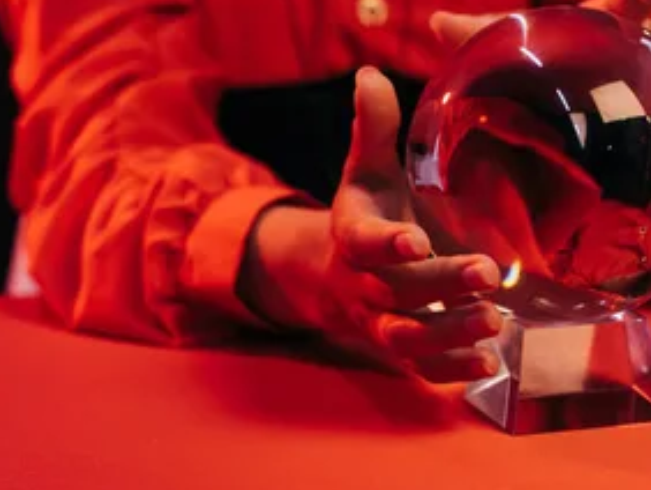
Which of the sleeve cuff at (227, 248) or the crystal ball at (566, 162) is the shorter distance from the camera?
A: the crystal ball B: the sleeve cuff
=> A
How far from the camera would you say the glass ball base is?
A: 97.5 centimetres B: 69.6 centimetres
=> A
